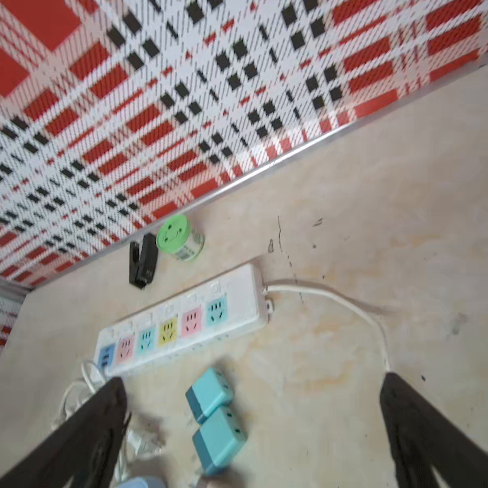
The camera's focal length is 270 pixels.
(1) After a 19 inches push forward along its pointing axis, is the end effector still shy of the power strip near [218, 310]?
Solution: no
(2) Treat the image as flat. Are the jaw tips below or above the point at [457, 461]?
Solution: above
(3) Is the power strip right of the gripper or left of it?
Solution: left
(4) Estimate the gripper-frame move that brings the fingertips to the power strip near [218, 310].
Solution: left: 1.5 inches / down: 6.3 inches / forward: 8.9 inches
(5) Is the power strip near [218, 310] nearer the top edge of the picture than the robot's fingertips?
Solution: yes
